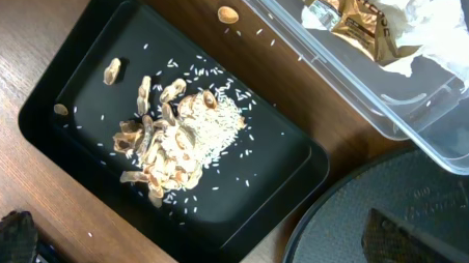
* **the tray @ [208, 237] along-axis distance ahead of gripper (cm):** 21
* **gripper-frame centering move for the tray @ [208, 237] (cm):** right 1; down 23
